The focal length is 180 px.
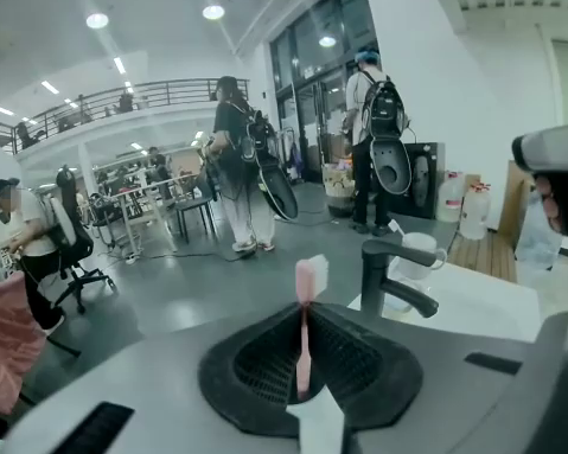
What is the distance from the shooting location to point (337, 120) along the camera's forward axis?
3197 millimetres

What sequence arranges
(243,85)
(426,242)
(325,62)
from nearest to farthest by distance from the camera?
(426,242) < (325,62) < (243,85)

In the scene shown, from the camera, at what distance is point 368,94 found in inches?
42.47

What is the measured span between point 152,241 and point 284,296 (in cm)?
213.8

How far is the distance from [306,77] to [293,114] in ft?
3.36

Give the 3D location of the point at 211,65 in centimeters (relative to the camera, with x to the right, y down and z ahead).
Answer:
(-233.3, -487.2, 413.5)

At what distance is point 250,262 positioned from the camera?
1474mm

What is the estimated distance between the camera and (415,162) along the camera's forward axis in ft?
5.03

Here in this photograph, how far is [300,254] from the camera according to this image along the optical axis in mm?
1484

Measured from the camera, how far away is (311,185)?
4.20 metres

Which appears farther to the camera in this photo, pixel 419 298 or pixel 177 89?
pixel 177 89

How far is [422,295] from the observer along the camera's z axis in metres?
0.19

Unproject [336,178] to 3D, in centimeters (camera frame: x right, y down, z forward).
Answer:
(85.7, -80.5, 280.4)

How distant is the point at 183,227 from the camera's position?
6.364ft

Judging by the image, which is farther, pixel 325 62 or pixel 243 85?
pixel 243 85

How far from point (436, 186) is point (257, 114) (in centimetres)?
190.0

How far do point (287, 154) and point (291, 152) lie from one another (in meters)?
0.13

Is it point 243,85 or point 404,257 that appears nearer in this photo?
point 404,257

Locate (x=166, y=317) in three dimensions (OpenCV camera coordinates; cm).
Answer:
(-74.9, 57.3, 98.2)

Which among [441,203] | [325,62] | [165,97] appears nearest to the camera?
[441,203]

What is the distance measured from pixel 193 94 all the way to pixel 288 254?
5.62m

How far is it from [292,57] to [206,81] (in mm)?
2643

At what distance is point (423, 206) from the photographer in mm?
1656
